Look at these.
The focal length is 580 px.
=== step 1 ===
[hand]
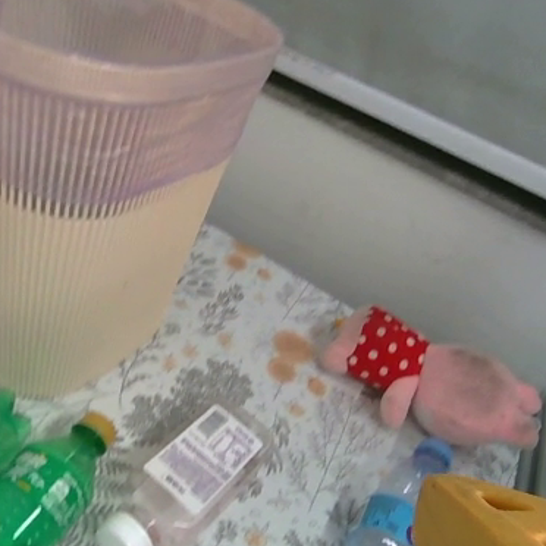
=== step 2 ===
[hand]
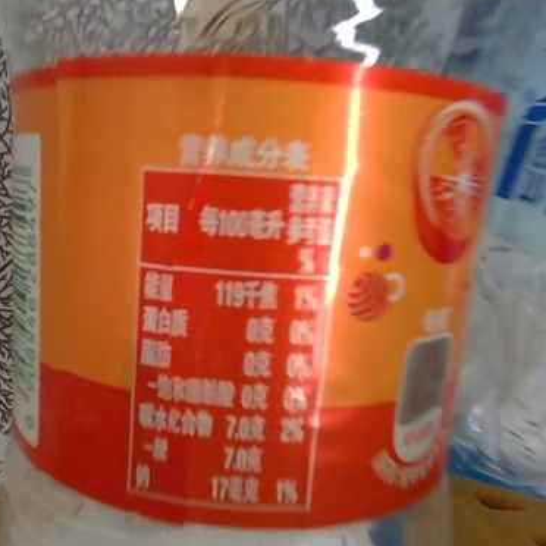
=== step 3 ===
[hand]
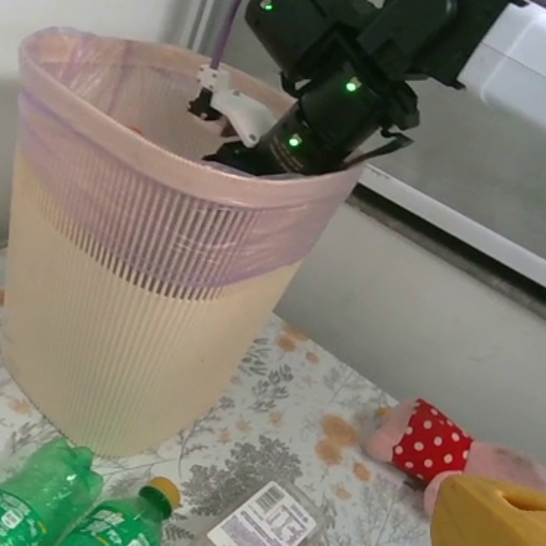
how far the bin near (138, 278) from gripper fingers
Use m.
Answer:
0.312
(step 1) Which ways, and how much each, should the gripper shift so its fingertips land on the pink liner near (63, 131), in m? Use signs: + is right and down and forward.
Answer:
(-0.073, -0.016, 0.253)
